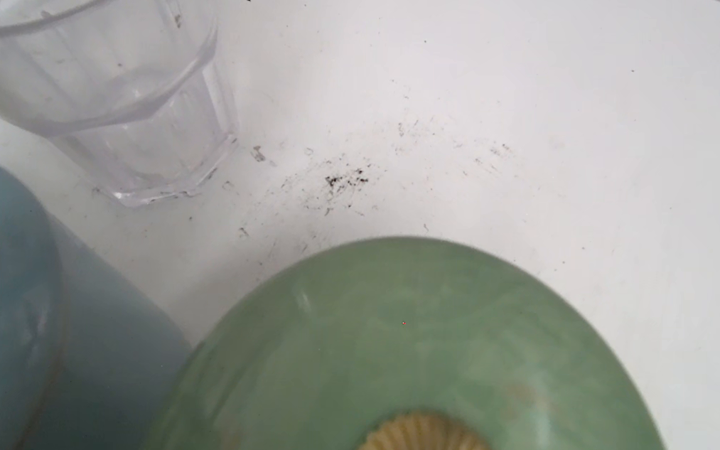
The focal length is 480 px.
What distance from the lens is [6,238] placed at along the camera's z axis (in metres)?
0.09

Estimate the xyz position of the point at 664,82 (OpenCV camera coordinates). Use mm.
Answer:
(145, -64, 214)

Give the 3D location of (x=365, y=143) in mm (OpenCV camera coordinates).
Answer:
(3, -33, 206)

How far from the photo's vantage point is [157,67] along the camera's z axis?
0.459ft

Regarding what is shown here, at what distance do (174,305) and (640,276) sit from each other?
17.2cm

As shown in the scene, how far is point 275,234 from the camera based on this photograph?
189 millimetres

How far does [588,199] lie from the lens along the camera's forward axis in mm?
189

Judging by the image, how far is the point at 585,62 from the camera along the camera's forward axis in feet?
0.72

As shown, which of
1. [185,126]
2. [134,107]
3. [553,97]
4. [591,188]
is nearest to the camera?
[134,107]

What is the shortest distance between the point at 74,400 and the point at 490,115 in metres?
0.18

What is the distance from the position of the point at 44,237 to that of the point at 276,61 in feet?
0.50

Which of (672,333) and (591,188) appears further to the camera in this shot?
(591,188)

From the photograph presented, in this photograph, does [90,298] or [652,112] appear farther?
[652,112]

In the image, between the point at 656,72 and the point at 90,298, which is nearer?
the point at 90,298

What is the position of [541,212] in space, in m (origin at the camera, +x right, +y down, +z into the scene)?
(0.074, -0.005, 0.188)

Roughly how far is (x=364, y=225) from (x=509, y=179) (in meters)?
0.06

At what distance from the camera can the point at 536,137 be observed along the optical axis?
0.667 feet

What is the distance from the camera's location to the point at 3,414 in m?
0.08

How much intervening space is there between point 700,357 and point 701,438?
26 mm

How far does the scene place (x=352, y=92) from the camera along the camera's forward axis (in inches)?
8.59

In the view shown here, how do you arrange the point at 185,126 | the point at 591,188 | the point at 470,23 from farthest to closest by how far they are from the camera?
the point at 470,23
the point at 591,188
the point at 185,126

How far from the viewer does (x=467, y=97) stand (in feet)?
0.70

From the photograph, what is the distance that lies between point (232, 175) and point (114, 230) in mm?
47
